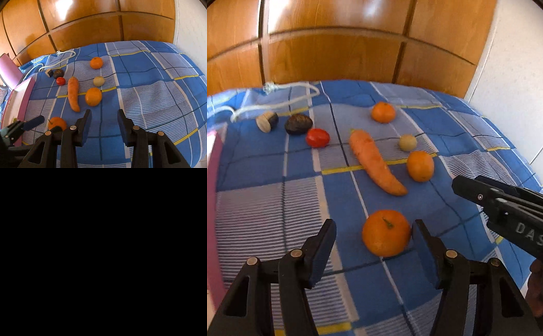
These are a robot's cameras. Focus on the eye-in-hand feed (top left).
i need the depth for the carrot at pixel (73, 93)
A: 0.075 m
B: 0.189 m
C: 0.119 m
B
Who's farther from the camera here, the spot at (124, 26) or the spot at (154, 112)?
A: the spot at (154, 112)
B: the spot at (124, 26)
B
Along the camera's optical axis, how much farther is the spot at (142, 72) than the spot at (154, 127)?
A: 0.051 m
B: 0.103 m
B
Note to self: check how much farther the spot at (70, 58) is from the camera than the spot at (109, 138).
A: 0.216 m
B: 0.110 m
A
depth of the spot at (139, 133)
A: 0.020 m
B: 0.064 m
C: 0.036 m
B
Please compute the straight-line distance between the spot at (142, 72) and the carrot at pixel (73, 93).
A: 1.020 m
B: 0.329 m
C: 0.187 m
D: 0.579 m
C
